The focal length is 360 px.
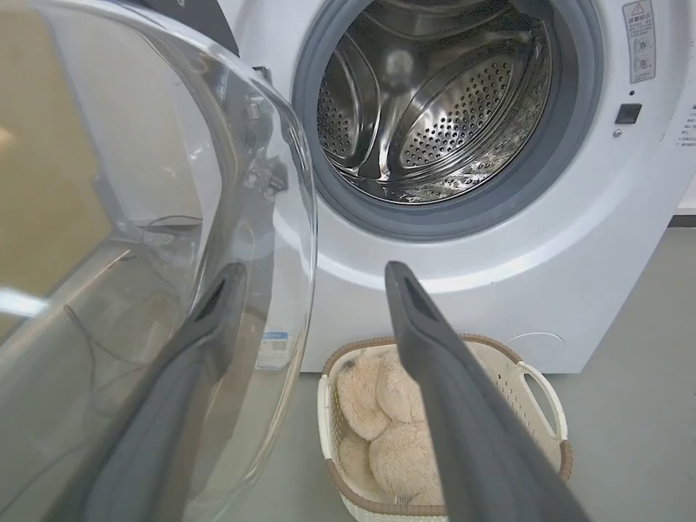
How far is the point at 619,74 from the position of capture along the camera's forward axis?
0.372 m

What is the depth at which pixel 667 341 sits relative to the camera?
0.744 meters

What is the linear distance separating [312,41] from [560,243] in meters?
0.402

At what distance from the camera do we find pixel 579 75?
1.218 feet

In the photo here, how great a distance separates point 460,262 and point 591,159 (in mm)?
201

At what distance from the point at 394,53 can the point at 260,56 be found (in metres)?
0.422

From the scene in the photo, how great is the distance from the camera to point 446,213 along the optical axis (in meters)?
0.496

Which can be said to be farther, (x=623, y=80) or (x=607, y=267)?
(x=607, y=267)

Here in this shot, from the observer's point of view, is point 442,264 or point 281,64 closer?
point 281,64

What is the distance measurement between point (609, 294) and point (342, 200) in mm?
417

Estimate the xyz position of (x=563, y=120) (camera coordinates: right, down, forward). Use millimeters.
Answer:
(245, -160, 411)

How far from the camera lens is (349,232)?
49.4cm

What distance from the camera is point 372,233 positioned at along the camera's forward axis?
497 millimetres

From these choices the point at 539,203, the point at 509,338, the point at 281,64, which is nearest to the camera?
the point at 281,64

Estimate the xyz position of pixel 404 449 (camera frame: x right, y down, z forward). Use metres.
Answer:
(0.074, 0.248, 0.477)

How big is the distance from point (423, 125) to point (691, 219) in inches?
34.51

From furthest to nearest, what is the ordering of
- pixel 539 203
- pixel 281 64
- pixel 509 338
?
pixel 509 338, pixel 539 203, pixel 281 64

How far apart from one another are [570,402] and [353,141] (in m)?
0.653

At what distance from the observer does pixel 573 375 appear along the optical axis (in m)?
0.692

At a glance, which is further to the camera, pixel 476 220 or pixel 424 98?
pixel 424 98

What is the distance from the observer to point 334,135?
752mm

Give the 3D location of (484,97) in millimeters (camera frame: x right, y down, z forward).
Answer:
(252, -303, 662)

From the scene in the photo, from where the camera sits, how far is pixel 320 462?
1.870 feet
